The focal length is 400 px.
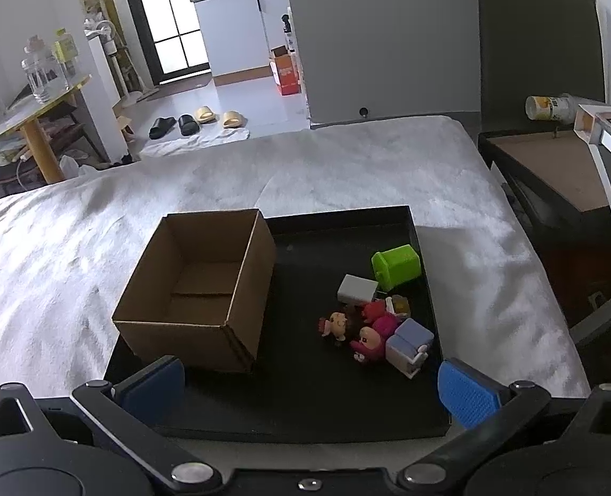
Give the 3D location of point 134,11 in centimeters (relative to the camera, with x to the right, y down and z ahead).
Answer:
(-148.2, -206.8, 275.6)

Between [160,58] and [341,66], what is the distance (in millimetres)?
2239

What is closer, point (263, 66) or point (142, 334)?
point (142, 334)

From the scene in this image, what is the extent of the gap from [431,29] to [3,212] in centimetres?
180.4

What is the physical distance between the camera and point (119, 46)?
9.282ft

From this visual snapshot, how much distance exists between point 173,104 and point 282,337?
2.691 m

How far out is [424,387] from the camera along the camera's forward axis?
402mm

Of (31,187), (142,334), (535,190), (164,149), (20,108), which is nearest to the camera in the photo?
(142,334)

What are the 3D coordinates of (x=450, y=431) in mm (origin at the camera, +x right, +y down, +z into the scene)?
(148, 185, 353)

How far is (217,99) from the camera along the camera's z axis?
258.3 centimetres

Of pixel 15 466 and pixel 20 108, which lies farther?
pixel 20 108

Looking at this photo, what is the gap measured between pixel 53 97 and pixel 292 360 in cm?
106.7

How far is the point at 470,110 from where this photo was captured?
1.750 metres

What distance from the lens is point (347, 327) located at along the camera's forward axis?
1.509ft

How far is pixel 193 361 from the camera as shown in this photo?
44.5 cm

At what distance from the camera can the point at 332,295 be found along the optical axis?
523 millimetres

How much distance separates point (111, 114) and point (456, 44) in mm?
1829

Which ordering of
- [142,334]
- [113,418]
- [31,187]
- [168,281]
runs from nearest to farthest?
1. [113,418]
2. [142,334]
3. [168,281]
4. [31,187]

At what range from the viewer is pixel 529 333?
16.32 inches

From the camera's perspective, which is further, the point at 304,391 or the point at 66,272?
the point at 66,272

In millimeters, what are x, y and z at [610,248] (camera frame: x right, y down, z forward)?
(631, -8, 643)

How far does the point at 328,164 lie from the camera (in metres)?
0.794

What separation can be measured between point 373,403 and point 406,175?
449 mm
